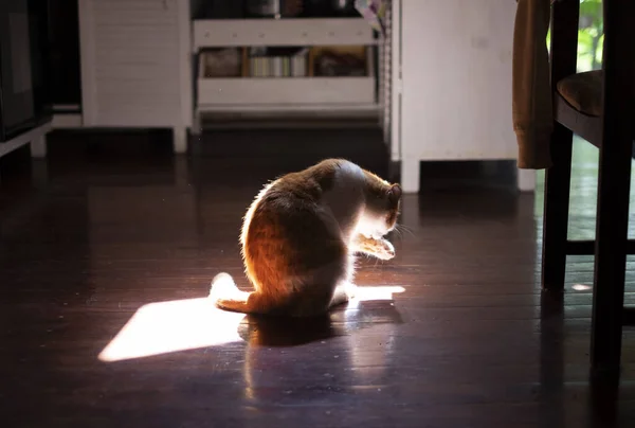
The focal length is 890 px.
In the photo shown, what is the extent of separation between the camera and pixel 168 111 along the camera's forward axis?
4027 mm

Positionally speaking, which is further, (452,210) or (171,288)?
(452,210)

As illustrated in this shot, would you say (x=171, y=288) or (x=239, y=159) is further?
(x=239, y=159)

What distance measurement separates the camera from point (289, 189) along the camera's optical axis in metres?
1.81

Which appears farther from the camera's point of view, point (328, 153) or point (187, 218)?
point (328, 153)

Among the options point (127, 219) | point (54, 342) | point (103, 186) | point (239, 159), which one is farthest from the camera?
point (239, 159)

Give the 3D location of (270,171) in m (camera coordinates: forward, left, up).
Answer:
(3.53, 0.19, 0.17)

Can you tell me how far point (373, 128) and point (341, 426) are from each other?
343 cm

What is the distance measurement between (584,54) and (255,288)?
2.83 metres

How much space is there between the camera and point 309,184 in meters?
1.83

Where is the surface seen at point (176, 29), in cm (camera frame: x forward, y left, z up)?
(397, 63, 83)

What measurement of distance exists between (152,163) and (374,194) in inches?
78.4

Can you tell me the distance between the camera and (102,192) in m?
3.15

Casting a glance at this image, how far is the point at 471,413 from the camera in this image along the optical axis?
4.43ft

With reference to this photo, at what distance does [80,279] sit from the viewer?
2.12 m

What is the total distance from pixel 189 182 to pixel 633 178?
1.65m

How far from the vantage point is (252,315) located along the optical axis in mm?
1825

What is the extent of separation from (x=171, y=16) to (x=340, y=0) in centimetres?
88

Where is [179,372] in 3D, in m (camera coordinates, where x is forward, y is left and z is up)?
(1.53, 0.24, -0.27)

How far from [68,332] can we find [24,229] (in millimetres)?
962

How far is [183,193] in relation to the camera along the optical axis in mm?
3131

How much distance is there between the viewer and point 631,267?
215cm

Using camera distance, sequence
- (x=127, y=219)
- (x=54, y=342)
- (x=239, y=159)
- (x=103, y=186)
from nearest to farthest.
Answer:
1. (x=54, y=342)
2. (x=127, y=219)
3. (x=103, y=186)
4. (x=239, y=159)
